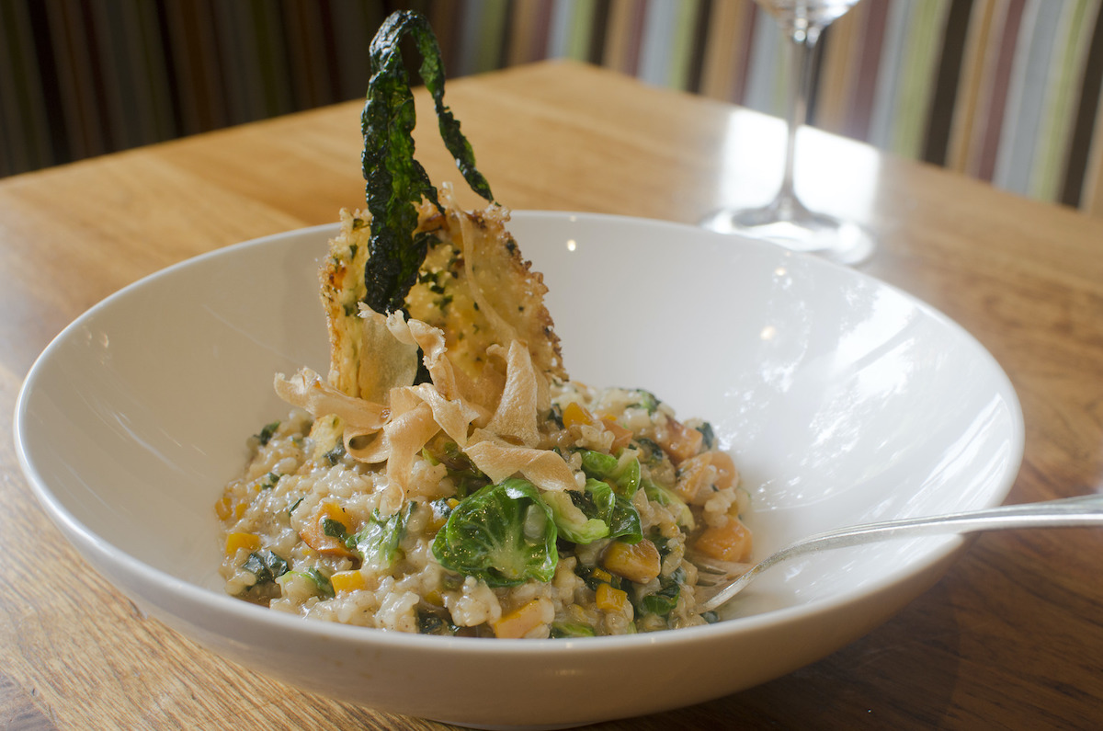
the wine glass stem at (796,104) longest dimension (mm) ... 80
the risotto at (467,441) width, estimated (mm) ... 123
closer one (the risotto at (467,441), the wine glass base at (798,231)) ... risotto
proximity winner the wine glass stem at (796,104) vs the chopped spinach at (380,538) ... chopped spinach
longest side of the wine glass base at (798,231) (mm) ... 73
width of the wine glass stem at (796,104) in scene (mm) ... 9
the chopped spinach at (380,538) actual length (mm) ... 20
